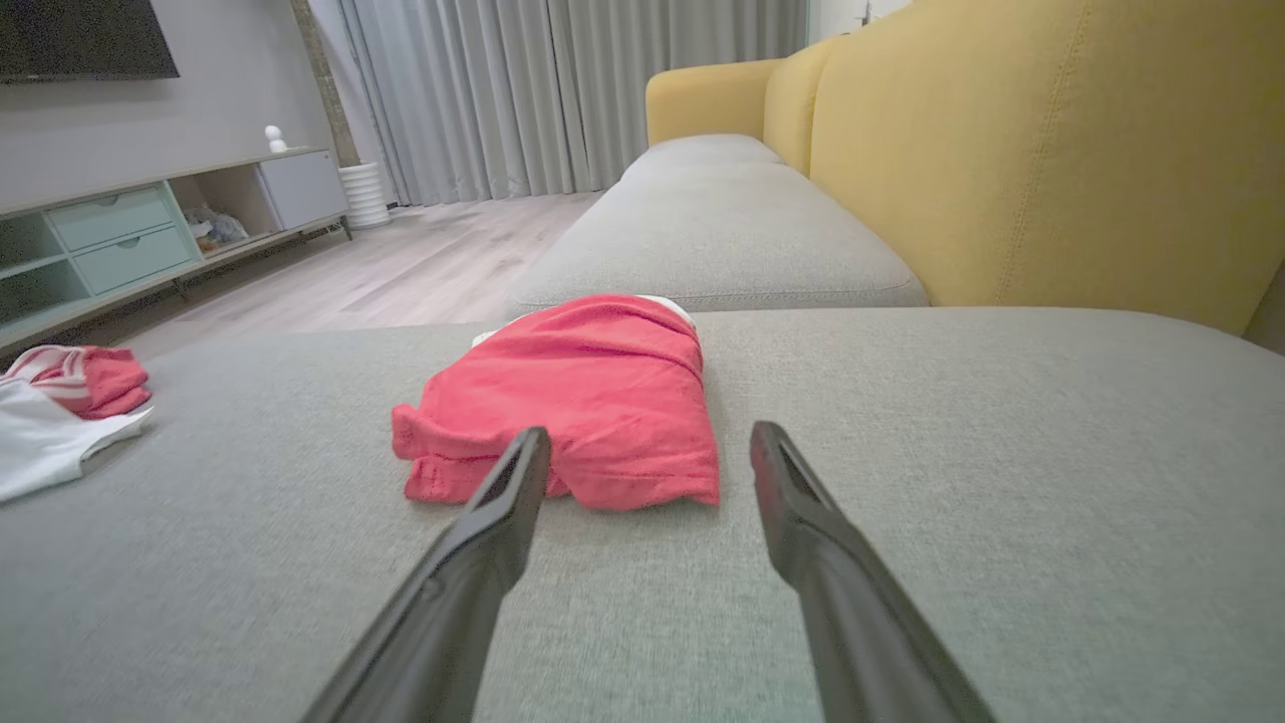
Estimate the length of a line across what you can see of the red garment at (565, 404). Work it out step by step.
Real span: about 15.6 cm
Edges: (393, 415), (702, 397)
Span in pixels = sqrt((702 - 393)^2 + (415 - 397)^2) = 310 px
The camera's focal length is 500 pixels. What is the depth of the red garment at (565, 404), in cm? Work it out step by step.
Depth = focal length * real span / span in pixels = 500 * 15.6 / 310 = 25.2 cm
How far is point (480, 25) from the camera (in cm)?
320.5
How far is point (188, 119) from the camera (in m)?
2.263
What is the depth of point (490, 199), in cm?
375.0
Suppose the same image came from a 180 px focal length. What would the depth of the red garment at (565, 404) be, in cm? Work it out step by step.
Depth = focal length * real span / span in pixels = 180 * 15.6 / 310 = 9.1 cm
